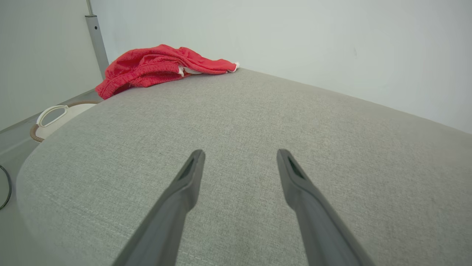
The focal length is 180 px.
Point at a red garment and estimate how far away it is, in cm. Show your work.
Position in the image: (145, 67)
Endpoints: (160, 45), (167, 81)
Span in pixels = √((167 − 160)² + (81 − 45)²) = 37 px
Real span ≈ 6.9 cm
Distance from the camera = focal length × real span / span in pixels = 180 × 6.9 / 37 = 33.6 cm
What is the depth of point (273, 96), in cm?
34.4
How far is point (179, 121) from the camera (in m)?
0.26
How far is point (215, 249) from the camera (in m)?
0.15
